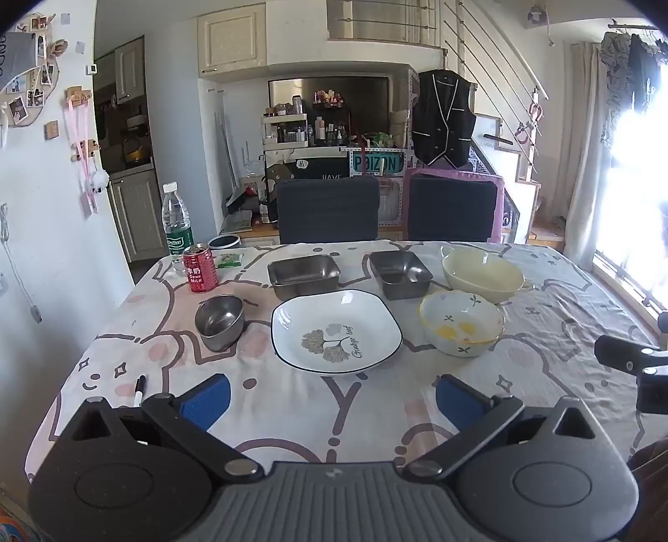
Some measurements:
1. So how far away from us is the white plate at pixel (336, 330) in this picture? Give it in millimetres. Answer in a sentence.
The white plate at pixel (336, 330) lies at roughly 450 mm from the camera.
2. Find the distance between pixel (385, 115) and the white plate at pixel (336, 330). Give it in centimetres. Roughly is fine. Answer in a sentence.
A string stretched from pixel (385, 115) to the white plate at pixel (336, 330) would measure 249 cm.
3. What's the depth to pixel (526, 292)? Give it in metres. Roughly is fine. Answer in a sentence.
The estimated depth of pixel (526, 292) from the camera is 0.62 m.
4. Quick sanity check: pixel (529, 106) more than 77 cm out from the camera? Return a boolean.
True
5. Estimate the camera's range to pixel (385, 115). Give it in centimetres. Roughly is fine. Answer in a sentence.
Along the camera's viewing axis, pixel (385, 115) is 227 cm out.
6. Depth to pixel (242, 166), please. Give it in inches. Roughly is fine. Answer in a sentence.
The depth of pixel (242, 166) is 99 in.
